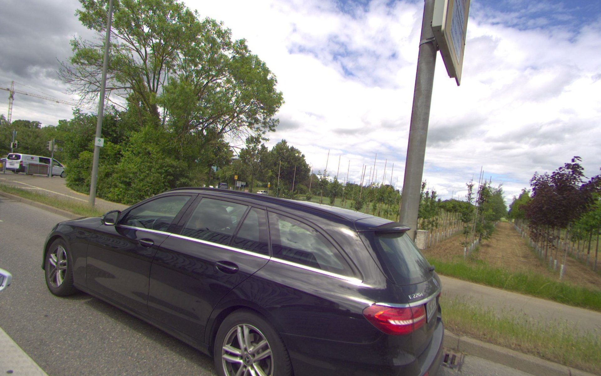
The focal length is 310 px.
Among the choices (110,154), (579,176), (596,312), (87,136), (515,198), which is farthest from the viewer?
(515,198)

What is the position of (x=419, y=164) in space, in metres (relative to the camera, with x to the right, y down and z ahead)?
(2.01, -0.52, 5.28)

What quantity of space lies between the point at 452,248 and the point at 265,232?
1968cm

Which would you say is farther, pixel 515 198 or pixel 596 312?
pixel 515 198

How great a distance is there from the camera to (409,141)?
5.42 meters

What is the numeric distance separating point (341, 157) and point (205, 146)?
10.0m

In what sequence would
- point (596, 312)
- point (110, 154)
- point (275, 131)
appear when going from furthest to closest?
point (275, 131) → point (110, 154) → point (596, 312)

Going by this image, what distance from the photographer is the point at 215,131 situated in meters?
22.6

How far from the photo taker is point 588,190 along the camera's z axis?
11.4 metres

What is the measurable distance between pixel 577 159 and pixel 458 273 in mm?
7105

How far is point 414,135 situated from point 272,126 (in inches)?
893

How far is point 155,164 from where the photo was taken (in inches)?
703

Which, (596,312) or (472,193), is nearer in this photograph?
(596,312)

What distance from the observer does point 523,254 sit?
72.1 ft

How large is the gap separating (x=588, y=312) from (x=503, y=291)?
1929mm

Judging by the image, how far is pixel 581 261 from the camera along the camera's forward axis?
21.1 metres

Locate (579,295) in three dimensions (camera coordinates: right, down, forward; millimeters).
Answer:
(8018, 2744, 8905)

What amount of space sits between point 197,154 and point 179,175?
2128mm

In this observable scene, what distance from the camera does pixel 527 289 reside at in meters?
9.45

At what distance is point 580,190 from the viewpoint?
11.5 m

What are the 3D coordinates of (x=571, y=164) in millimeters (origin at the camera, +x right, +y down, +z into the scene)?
(12153, -1393, 13912)

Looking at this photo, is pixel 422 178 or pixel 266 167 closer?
pixel 422 178

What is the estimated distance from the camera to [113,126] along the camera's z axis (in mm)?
22492
